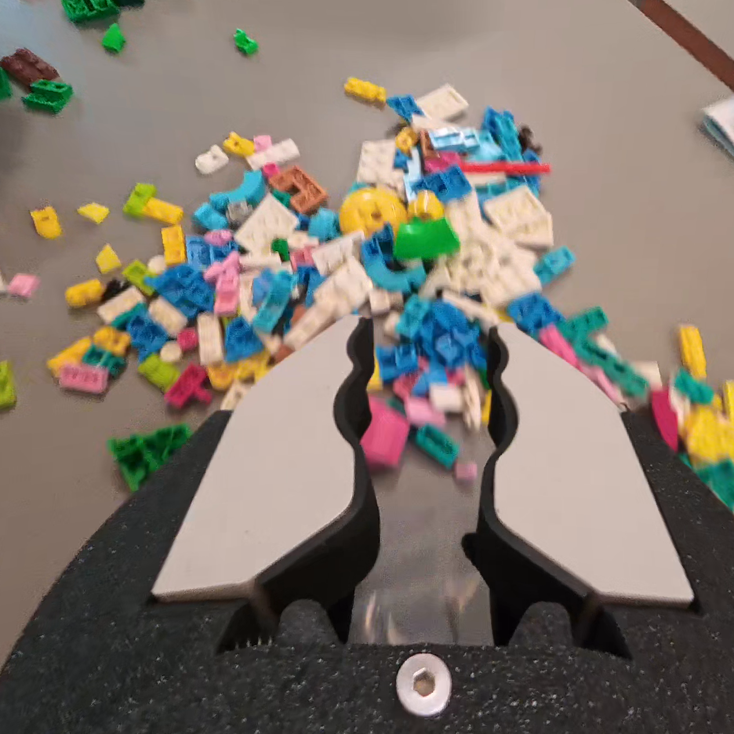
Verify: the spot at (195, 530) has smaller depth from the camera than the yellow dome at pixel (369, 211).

Yes

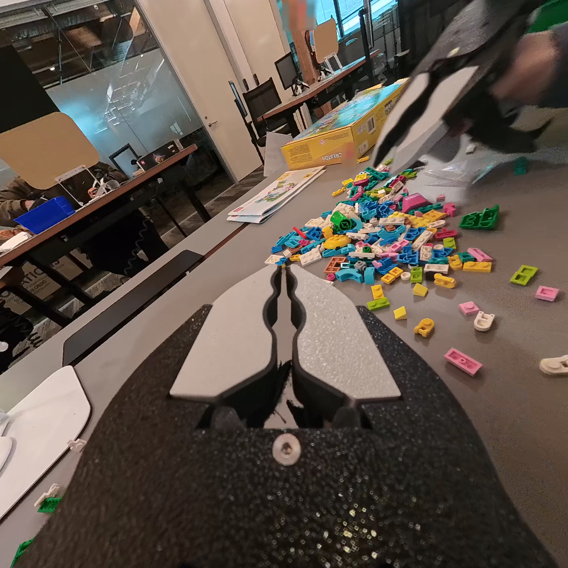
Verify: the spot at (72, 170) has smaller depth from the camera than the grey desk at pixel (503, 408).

No

